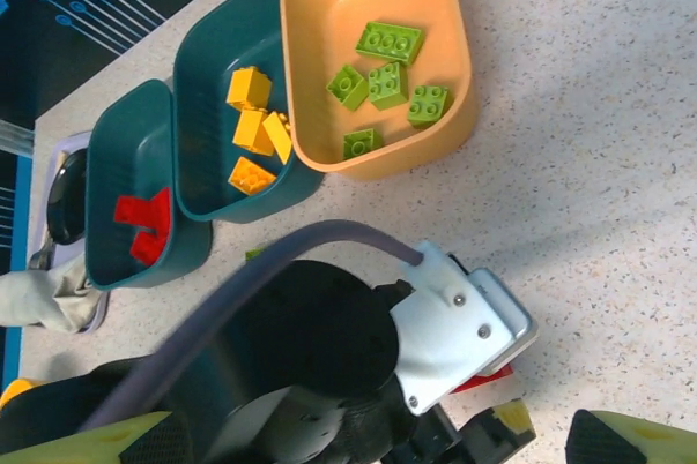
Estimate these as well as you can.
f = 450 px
The gripper backs away from the small green brick seen at (348, 87) by moving to the right.
The move from the square green brick seen at (361, 142) to the green lego seen at (388, 42) in camera left/right, up/down and forward/back is 2.6 cm right, 10.3 cm up and 2.1 cm forward.
